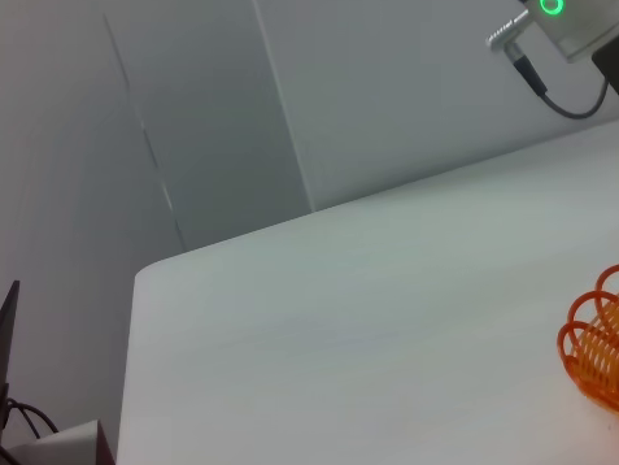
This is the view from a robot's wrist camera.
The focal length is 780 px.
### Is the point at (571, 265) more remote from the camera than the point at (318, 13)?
no

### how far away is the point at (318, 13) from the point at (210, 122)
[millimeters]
389

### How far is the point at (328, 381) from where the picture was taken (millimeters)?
507

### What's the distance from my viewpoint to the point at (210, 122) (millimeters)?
1168

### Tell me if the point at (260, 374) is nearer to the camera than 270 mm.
no

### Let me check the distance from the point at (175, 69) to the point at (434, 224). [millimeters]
559

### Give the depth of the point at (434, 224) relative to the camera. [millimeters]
731

